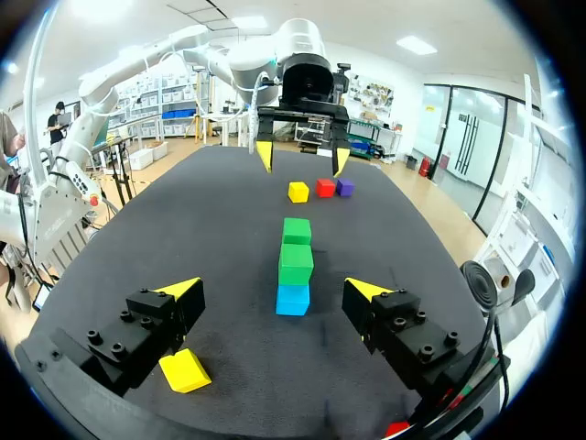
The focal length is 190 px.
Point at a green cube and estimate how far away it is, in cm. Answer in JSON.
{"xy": [296, 260], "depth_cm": 17.4}
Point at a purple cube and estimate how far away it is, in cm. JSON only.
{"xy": [344, 187], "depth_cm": 41.4}
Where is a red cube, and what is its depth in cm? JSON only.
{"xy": [326, 187], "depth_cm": 40.1}
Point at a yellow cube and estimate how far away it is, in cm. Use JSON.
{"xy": [186, 362], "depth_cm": 10.2}
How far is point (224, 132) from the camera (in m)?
2.790
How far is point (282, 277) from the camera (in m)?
0.177
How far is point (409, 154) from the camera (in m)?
4.099
